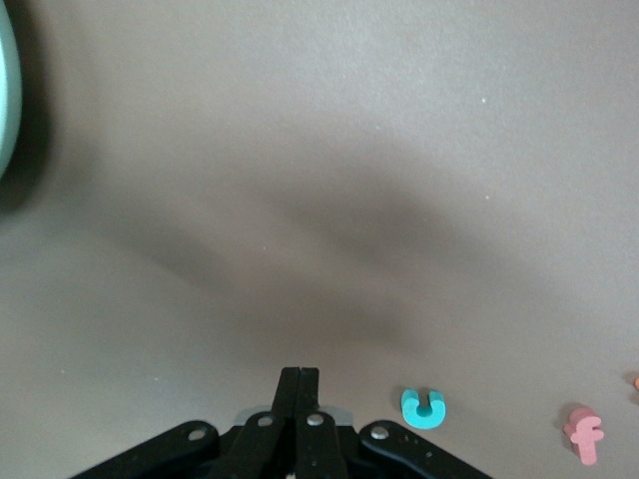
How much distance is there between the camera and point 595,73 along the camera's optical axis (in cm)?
16.7

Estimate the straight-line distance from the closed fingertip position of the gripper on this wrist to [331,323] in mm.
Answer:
58

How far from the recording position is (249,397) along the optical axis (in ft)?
0.788

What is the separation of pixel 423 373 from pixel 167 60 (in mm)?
214

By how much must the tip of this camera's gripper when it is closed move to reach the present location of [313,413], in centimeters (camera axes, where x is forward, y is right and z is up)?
(-4.4, 0.7, 0.9)

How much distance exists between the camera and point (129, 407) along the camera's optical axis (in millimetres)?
255

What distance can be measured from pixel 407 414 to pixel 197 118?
197 millimetres

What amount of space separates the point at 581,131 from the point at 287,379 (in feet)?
0.555

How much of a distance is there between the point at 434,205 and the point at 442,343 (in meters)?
0.078

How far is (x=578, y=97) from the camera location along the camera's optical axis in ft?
0.559

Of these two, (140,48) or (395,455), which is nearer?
(395,455)

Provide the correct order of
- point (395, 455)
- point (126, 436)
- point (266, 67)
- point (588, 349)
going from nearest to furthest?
1. point (395, 455)
2. point (266, 67)
3. point (588, 349)
4. point (126, 436)

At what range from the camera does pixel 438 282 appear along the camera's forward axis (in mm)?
203

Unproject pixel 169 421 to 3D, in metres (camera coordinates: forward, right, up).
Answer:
(0.254, -0.101, -0.118)

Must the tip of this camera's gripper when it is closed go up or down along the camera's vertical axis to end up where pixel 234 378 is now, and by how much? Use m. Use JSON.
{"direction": "down", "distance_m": 0.021}

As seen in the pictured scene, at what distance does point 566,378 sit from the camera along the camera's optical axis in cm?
21.1

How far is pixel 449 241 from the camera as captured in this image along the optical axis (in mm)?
196

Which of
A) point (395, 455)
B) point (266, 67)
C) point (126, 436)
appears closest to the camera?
point (395, 455)

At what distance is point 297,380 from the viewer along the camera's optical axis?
0.147 metres

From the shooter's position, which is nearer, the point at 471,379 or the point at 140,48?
the point at 140,48

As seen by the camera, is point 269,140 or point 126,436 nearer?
point 269,140

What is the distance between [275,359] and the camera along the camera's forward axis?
230 mm

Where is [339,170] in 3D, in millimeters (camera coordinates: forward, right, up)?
(192, 9, 37)

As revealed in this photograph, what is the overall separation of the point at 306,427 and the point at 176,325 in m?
0.144

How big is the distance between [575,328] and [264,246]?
0.170m

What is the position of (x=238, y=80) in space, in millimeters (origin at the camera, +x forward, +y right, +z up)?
(186, -41, 79)

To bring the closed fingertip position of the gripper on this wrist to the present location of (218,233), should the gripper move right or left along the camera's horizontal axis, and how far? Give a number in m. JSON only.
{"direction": "left", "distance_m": 0.046}
